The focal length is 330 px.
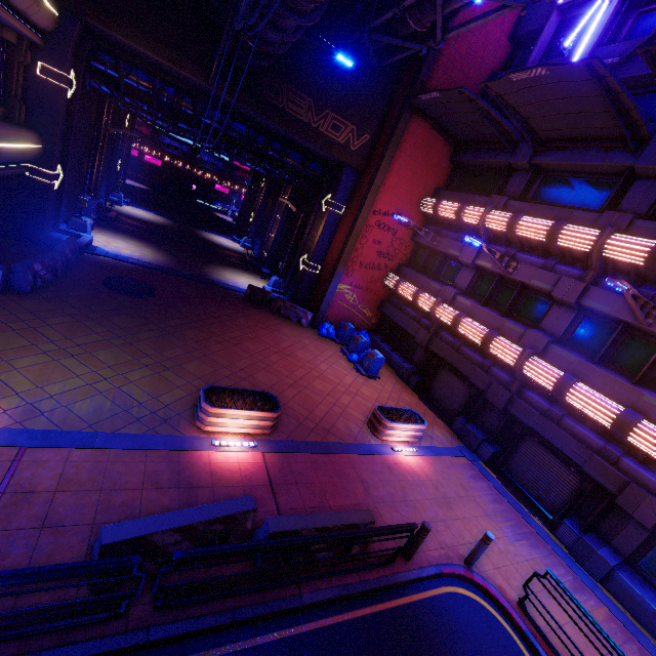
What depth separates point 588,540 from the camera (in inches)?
390

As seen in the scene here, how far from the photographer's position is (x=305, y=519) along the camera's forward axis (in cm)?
648

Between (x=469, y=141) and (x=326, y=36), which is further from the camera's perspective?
(x=469, y=141)

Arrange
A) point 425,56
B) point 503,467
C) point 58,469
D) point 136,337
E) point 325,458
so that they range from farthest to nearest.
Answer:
point 425,56
point 503,467
point 136,337
point 325,458
point 58,469

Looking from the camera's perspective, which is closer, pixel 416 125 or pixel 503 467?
pixel 503 467

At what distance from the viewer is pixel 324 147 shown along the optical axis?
17.3m

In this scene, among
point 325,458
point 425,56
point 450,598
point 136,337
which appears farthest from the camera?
point 425,56

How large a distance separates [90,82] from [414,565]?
24.7 m

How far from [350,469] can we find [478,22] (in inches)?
603

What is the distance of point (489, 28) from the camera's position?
16.1m

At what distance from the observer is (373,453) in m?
10.8

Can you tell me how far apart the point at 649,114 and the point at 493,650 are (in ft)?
55.3

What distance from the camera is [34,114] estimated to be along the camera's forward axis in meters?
13.1

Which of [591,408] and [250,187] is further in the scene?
[250,187]

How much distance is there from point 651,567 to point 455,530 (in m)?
5.66

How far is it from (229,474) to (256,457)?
95 centimetres

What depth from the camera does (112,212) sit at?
78.2 feet

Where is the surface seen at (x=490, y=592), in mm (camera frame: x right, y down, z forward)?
(3850, 6279, 7773)

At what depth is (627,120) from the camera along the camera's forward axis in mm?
10414

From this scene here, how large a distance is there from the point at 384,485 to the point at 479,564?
2902 mm

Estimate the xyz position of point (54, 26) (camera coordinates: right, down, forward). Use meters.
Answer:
(-10.12, -11.19, 12.16)

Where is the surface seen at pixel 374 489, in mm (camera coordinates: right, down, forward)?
(1329, 4599, 9344)

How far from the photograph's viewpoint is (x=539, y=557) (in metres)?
9.55
